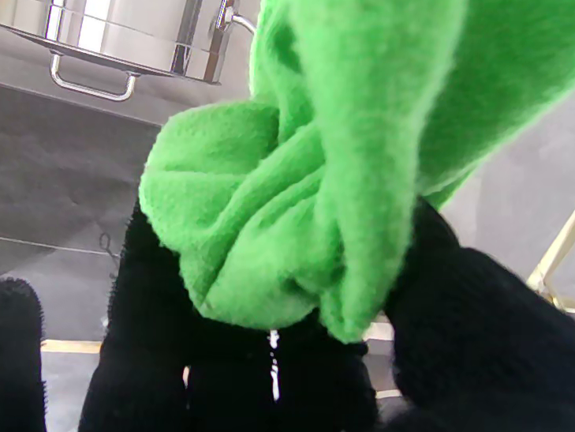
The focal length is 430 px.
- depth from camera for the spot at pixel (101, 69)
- 43.9 cm
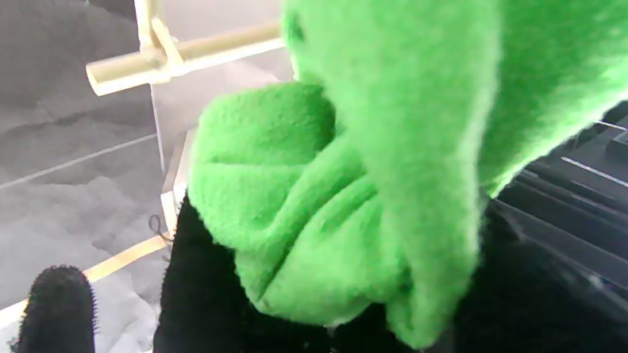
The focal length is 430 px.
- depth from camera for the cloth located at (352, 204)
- 7.9 cm
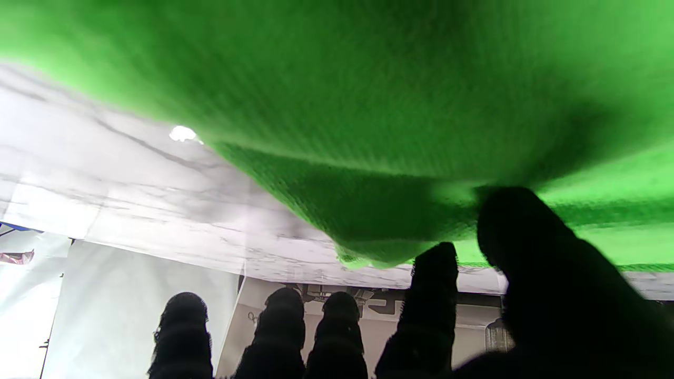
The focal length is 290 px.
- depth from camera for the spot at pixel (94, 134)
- 8.3 cm
